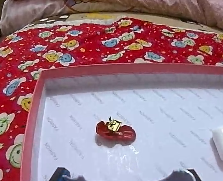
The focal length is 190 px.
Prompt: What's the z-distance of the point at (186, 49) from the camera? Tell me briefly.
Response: 38.2 centimetres or so.

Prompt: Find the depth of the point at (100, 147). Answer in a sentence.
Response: Its depth is about 18.6 centimetres.

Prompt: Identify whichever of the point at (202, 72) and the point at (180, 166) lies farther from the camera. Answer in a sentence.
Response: The point at (202, 72) is farther.

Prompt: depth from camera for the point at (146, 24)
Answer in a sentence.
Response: It's 47.4 centimetres away.

